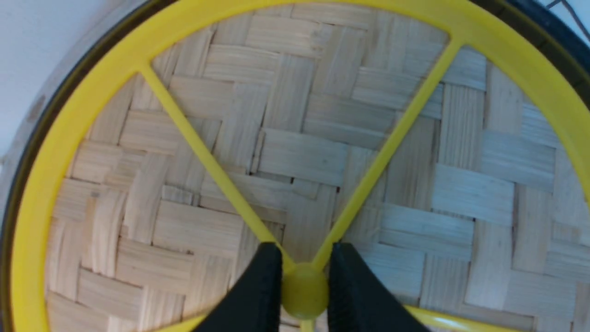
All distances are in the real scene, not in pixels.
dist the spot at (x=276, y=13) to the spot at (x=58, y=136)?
Roughly 8.7 cm

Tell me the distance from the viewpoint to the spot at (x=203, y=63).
Roughly 14.6 cm

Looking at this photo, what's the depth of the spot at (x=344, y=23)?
Roughly 14.4 cm

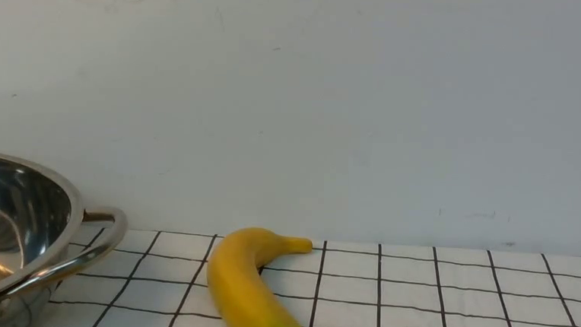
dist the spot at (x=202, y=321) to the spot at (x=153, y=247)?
Roughly 12.3 cm

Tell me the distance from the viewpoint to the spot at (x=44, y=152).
Roughly 59.8 cm

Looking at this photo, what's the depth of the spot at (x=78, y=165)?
Roughly 59.9 cm

